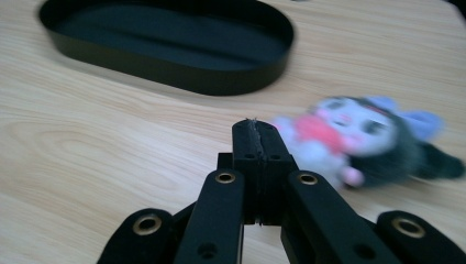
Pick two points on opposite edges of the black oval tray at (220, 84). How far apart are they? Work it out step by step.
Actual size ~ 25.6 cm
Edges: (56, 47), (290, 47)
Size in the image = 290 - 56 = 234 px
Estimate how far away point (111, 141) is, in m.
0.188
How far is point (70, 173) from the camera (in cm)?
16.9
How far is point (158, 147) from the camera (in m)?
0.186
